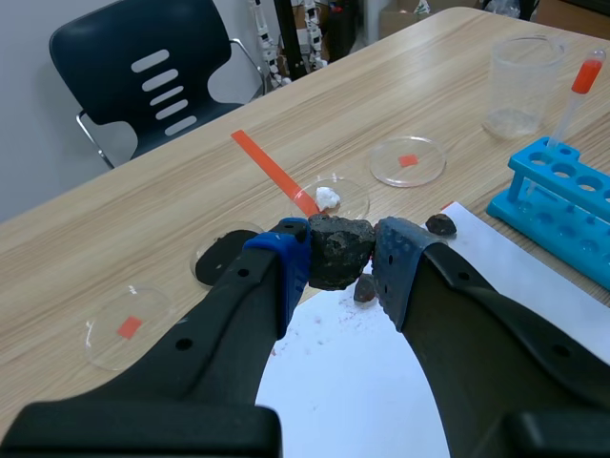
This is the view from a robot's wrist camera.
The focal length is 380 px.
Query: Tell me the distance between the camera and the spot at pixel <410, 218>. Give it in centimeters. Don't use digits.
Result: Forty centimetres
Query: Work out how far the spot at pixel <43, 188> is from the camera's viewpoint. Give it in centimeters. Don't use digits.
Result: One hundred three centimetres
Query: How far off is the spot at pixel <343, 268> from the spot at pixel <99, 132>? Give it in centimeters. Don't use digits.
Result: One hundred fourteen centimetres
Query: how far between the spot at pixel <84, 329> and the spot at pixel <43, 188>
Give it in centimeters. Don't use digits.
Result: Eighty-five centimetres
